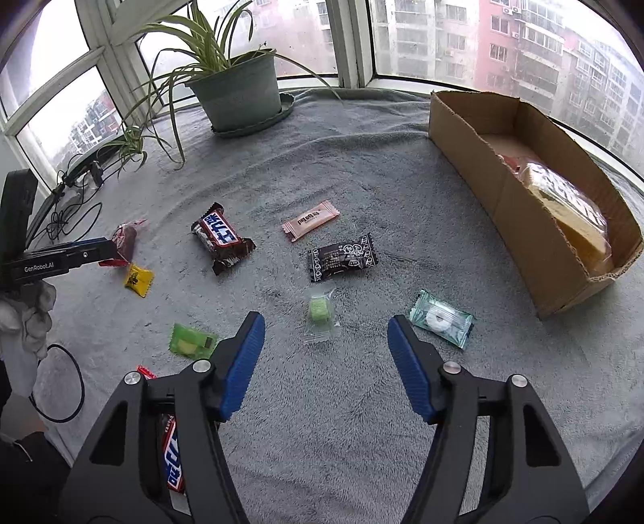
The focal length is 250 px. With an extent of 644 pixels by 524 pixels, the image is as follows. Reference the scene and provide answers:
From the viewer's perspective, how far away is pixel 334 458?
0.11 meters

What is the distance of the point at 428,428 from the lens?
110 millimetres

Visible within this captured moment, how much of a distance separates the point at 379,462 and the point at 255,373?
9.8 cm

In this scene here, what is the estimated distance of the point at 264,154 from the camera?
0.948ft

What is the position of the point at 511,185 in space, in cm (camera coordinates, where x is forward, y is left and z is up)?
(13.7, -13.6, 5.0)

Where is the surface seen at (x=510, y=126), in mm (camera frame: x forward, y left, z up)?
(240, -264, 181)

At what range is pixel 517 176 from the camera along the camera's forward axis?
128mm

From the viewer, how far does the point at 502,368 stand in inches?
4.67

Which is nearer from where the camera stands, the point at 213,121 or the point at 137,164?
the point at 213,121

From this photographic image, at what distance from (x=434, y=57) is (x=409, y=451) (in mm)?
502

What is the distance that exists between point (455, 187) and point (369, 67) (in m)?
0.30

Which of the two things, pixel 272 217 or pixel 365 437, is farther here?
pixel 272 217

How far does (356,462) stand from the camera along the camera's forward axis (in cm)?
10.6

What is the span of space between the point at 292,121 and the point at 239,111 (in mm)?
81

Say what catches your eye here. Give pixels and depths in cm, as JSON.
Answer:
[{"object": "green candy", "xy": [319, 311], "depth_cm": 16.0}, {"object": "cardboard box", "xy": [499, 181], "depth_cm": 15.1}]

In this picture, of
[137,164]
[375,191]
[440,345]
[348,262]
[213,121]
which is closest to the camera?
[440,345]

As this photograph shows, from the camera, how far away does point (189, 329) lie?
0.17 m

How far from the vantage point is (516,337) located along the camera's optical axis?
0.13 metres
